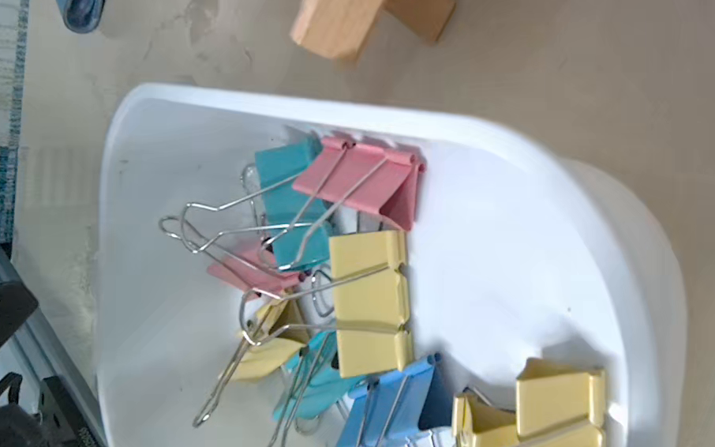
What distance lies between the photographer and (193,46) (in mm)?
341

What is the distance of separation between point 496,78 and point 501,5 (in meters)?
0.023

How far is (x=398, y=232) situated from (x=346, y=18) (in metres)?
0.077

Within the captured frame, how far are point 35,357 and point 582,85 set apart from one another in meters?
0.593

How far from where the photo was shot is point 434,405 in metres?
0.197

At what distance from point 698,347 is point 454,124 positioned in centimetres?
9.4

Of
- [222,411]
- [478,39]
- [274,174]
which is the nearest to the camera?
[478,39]

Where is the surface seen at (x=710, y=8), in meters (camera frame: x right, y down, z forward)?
(0.095, -0.055, 0.123)

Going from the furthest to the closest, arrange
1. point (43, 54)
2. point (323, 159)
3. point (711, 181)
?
point (43, 54)
point (323, 159)
point (711, 181)

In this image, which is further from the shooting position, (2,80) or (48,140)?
(2,80)

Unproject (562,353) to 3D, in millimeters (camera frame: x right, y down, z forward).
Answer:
(66, 39, 163)

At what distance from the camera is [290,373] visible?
0.255m

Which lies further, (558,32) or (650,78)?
(558,32)

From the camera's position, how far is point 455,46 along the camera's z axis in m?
0.192

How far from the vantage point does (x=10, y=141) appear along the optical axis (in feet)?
2.211

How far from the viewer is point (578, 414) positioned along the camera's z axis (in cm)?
14.7

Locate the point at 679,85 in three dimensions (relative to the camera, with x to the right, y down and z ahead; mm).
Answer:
(90, -36, 132)

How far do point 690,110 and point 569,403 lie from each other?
8.6 centimetres

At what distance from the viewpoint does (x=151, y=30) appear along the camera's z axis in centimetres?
38.2

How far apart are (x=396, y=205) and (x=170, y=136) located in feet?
0.317

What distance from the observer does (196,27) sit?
0.337 metres

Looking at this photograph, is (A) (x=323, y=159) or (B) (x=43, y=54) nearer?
(A) (x=323, y=159)

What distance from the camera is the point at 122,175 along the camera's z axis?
0.234m
